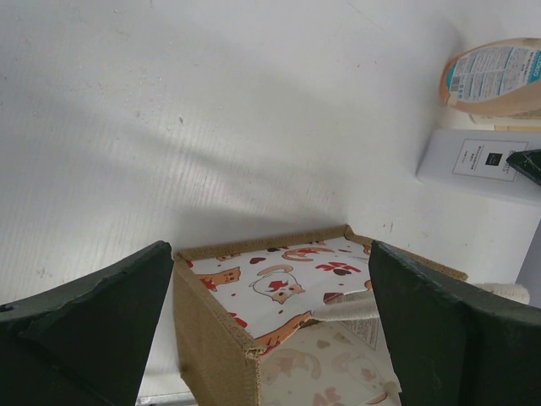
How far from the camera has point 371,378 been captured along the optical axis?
1.084 feet

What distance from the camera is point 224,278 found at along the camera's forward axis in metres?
0.288

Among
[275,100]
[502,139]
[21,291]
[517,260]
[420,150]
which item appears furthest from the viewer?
[517,260]

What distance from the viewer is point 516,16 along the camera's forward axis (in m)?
0.495

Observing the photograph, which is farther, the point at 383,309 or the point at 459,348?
the point at 383,309

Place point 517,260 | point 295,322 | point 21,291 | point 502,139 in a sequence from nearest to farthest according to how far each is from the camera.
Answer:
1. point 295,322
2. point 21,291
3. point 502,139
4. point 517,260

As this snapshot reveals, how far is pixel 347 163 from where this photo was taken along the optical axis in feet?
1.280

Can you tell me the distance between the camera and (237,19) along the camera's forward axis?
286mm

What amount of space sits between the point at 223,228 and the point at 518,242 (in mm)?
679

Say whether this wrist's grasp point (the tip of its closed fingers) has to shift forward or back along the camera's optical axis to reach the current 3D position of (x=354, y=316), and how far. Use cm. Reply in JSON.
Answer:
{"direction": "forward", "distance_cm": 2.7}

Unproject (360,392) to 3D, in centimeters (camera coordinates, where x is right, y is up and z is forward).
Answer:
(8.6, -17.9, 31.6)

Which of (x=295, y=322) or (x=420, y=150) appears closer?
(x=295, y=322)

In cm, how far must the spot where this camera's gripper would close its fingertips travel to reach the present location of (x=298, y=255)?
17.0

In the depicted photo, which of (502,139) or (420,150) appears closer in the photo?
(502,139)

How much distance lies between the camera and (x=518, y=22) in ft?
1.642

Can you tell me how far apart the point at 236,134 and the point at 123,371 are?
0.785 feet

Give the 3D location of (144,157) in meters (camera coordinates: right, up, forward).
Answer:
(-0.105, 0.040, 0.274)

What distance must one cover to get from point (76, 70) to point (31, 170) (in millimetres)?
79

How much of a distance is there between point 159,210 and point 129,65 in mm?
118

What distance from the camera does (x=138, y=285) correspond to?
0.116 metres

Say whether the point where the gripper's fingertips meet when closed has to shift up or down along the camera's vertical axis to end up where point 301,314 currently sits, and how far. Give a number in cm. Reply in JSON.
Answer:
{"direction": "down", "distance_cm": 5.0}

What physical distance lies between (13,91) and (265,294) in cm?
22.3

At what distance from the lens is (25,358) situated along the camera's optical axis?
6.6cm

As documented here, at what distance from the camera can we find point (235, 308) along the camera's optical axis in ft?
0.794

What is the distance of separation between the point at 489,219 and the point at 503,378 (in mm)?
651

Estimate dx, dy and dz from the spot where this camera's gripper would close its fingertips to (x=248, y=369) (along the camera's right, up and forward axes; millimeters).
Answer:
(-13, -80, 49)

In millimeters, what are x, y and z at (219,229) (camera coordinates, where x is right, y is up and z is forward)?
(-51, -23, 326)
